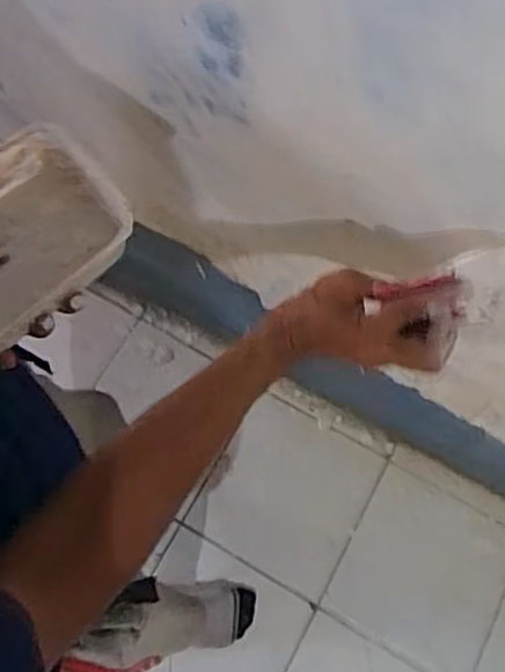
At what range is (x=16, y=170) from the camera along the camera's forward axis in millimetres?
510

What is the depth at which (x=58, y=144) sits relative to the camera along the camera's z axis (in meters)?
0.501

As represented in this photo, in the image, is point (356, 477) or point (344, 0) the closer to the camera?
point (344, 0)

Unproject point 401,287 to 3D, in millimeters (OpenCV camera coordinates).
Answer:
(107, -36, 489)

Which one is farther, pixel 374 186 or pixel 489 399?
pixel 489 399

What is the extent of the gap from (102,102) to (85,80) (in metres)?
0.033

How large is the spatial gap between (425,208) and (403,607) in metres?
1.068

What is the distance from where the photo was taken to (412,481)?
1414 millimetres

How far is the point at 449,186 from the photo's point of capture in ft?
1.429

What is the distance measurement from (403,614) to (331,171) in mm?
1086

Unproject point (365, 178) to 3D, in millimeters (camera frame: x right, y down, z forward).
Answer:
(82, -115, 488)

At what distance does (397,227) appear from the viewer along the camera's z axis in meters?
0.541

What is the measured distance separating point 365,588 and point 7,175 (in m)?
1.118

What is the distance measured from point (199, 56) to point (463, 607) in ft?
3.893

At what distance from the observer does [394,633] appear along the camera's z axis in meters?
1.358

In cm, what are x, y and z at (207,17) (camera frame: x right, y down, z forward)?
(-2.8, -19.8, 41.1)

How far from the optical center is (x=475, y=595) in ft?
4.362

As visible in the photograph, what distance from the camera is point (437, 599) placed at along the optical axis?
4.413ft

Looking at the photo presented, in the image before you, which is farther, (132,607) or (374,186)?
(132,607)

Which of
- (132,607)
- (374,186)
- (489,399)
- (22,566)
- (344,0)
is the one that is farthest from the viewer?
(489,399)

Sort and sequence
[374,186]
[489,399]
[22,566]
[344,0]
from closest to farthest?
[344,0]
[22,566]
[374,186]
[489,399]

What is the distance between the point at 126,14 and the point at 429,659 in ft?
4.138

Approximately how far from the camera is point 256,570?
4.650 ft
